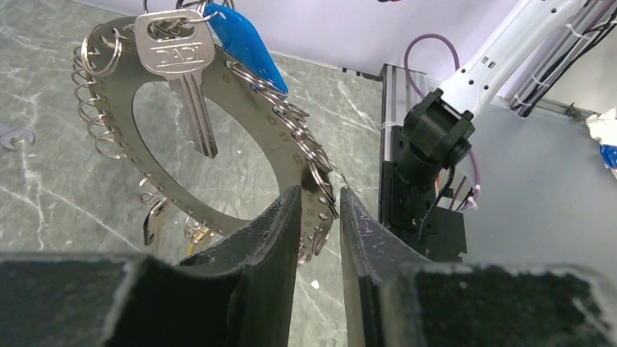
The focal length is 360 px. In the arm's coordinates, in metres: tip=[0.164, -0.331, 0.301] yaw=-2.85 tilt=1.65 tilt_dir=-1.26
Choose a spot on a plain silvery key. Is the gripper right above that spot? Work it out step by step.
Plain silvery key: pixel (175, 58)
Going straight down, the gripper lands at: (320, 193)
Gap right in the image ~ -0.058 m
Gap up in the image ~ 0.014 m
Image right, in the arm's axes = (cos(yaw), sin(yaw)) = (cos(-2.85), sin(-2.85)) = (-0.958, -0.287)
Image up, in the arm's axes = (-sin(yaw), cos(yaw)) = (0.287, -0.958)
Move = gap right * image right + gap up * image up = -0.058 * (-0.958, -0.287) + 0.014 * (0.287, -0.958) = (0.060, 0.003) m
New position = tip + move = (0.164, -0.331) + (0.060, 0.003) = (0.224, -0.328) m
Distance to move = sqrt(0.060**2 + 0.003**2) = 0.060 m
Lined up (within 0.02 m)? 0.060 >= 0.02, so no
